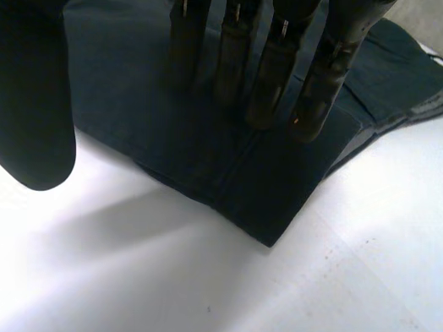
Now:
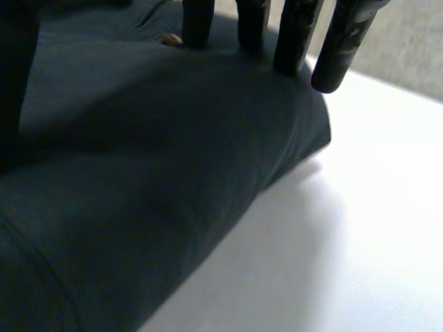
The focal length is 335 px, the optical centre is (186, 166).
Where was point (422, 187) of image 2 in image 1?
[431, 140]
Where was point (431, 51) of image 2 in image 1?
out of view
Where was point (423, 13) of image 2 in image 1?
out of view
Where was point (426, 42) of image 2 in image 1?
out of view
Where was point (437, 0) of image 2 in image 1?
out of view
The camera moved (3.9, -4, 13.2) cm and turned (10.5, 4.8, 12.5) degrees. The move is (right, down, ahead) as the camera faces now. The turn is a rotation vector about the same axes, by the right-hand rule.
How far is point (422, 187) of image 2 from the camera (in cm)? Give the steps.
Match in image 1: (431, 140)
Lens distortion: small
Corrected for the turn = (431, 140) rotated by (-10.5, -4.8, -12.5) degrees = (384, 155)
Disparity in x = 384 − 422 = -38 px
Pixels from centre = 384 − 186 = 198 px
Depth = (focal length × move right − pixels from centre × move ahead) / disparity = (335 × 3.9 − 198 × 13.2) / (-38) = (1306.5 − 2613.6) / (-38) = -1307.1 / (-38) = 34.4 cm
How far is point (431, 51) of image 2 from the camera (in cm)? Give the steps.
Match in image 1: out of view, so can't triangulate
Estimated depth ≈ 46.3 cm
